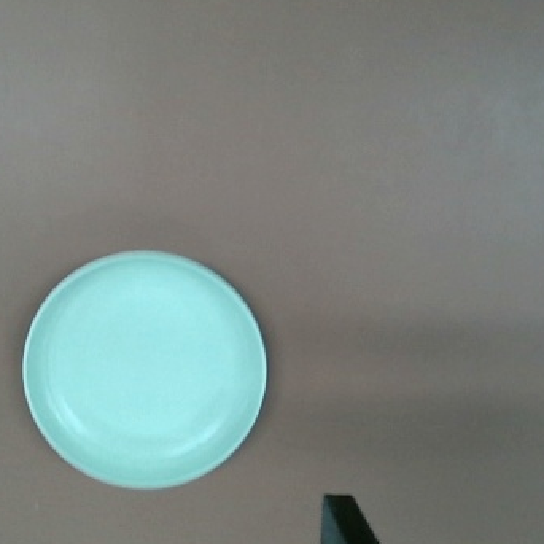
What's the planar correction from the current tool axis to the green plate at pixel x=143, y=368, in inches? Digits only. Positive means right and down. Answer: -0.9, 2.1
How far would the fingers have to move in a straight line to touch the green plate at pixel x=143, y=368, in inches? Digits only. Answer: 14.2
